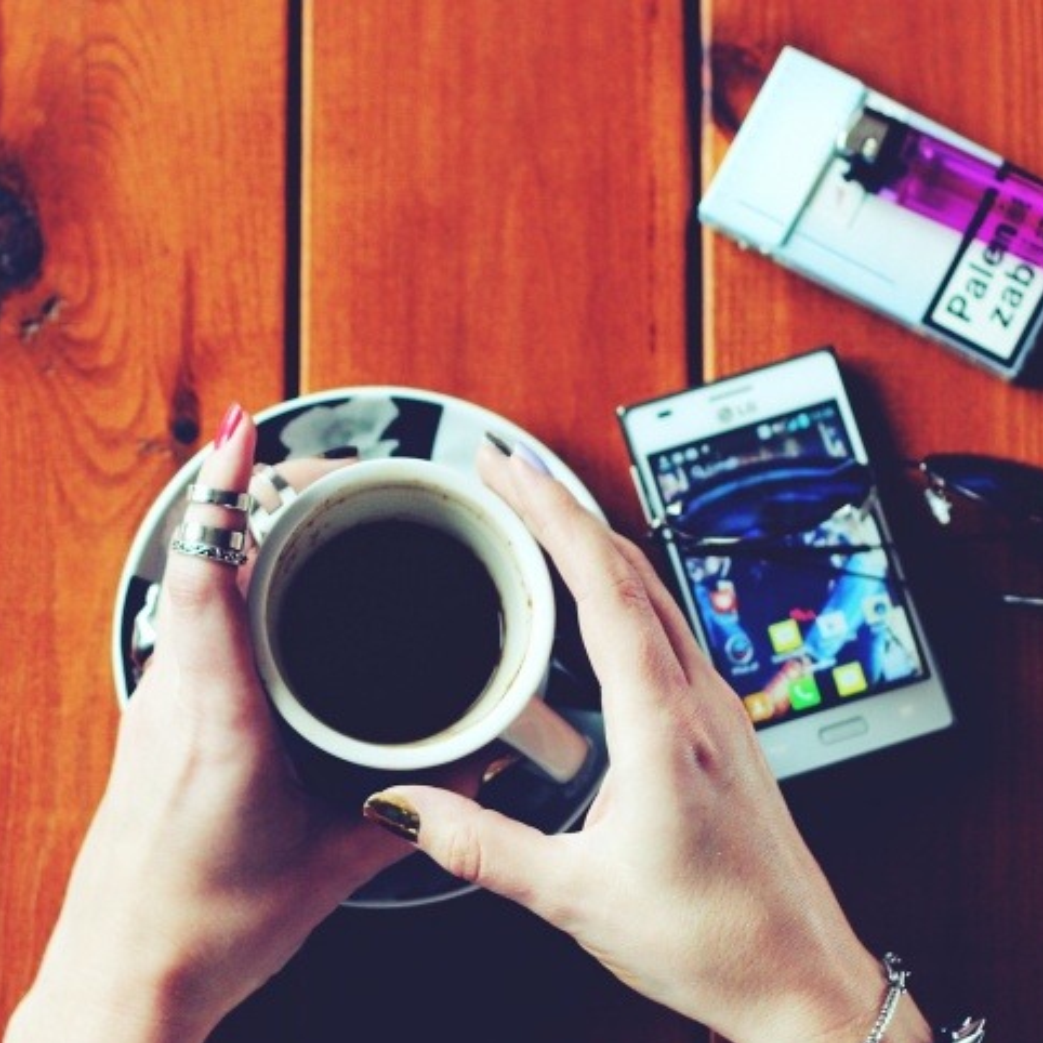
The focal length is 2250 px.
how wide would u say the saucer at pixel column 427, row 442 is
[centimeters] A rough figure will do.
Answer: 15
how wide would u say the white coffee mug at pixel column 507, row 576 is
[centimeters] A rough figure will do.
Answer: 8
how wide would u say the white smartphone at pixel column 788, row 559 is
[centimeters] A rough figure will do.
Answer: 6
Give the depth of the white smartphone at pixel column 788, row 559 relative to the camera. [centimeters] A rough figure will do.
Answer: 68
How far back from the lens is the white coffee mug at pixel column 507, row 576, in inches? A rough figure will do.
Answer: 24
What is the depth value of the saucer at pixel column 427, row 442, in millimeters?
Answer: 654
